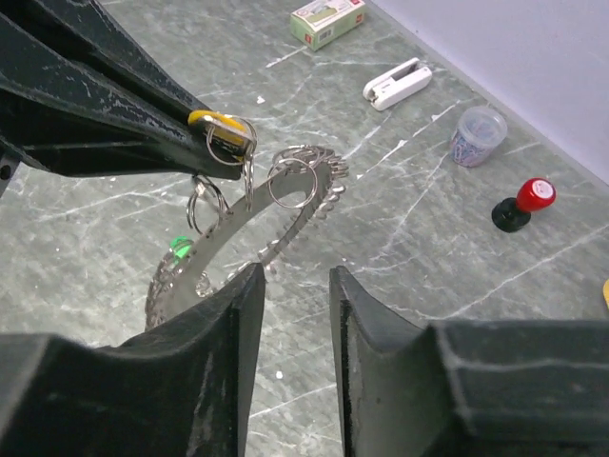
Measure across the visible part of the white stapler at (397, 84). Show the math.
Actual span ≈ 4.3 cm
Edges: (390, 71), (405, 98)
Span in the image = √((405 − 390)² + (98 − 71)²) = 31 px
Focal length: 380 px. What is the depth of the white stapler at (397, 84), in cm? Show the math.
Depth = focal length × actual span ÷ span in the image = 380 × 4.3 ÷ 31 = 52.7 cm
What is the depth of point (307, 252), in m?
0.44
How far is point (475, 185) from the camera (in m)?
0.50
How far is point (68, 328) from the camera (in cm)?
38.5
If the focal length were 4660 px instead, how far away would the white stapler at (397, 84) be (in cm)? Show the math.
Depth = focal length × actual span ÷ span in the image = 4660 × 4.3 ÷ 31 = 646.4 cm
